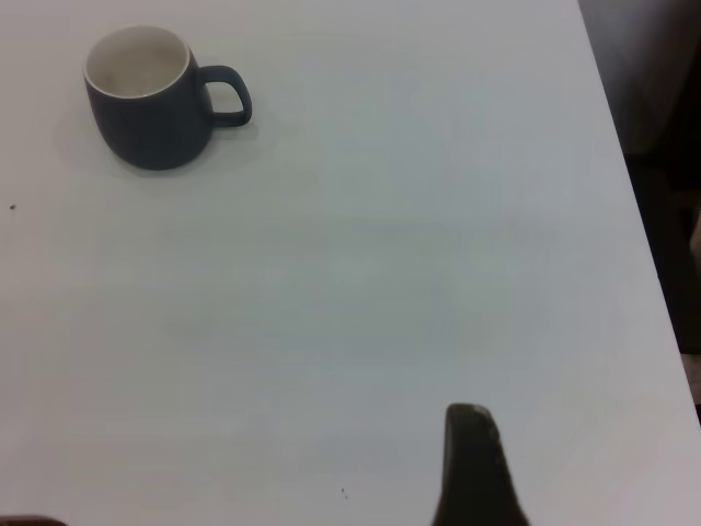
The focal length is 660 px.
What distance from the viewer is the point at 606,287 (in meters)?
0.533

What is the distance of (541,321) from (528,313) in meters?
0.011

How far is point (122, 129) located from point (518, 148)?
33.9cm

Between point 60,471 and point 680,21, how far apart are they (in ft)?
3.077

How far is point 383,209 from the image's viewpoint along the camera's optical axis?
0.565 metres

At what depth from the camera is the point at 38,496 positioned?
44.9cm

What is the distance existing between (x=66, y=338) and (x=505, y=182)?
37.9 cm

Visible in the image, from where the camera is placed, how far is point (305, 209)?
56.3cm

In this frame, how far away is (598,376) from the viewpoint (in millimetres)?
497

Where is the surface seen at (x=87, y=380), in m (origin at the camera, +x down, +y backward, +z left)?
(0.082, -0.489, 0.187)

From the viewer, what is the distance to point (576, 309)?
1.717 ft

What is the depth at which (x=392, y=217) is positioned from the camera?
56.1 centimetres

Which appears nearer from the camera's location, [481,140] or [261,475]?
[261,475]

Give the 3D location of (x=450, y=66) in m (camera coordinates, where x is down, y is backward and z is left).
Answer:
(-0.195, -0.646, -0.102)

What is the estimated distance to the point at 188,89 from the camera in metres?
0.529

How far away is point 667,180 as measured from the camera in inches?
36.80

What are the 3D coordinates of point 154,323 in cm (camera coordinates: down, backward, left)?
(4.2, -51.1, 14.5)

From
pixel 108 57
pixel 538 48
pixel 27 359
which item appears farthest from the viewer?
pixel 538 48

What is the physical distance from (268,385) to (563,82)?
40.0cm

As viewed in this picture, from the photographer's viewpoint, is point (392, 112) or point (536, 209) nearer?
point (536, 209)

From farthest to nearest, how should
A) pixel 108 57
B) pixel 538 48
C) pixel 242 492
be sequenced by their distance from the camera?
pixel 538 48 > pixel 108 57 > pixel 242 492

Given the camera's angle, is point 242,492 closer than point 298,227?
Yes

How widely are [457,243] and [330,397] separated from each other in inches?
6.58
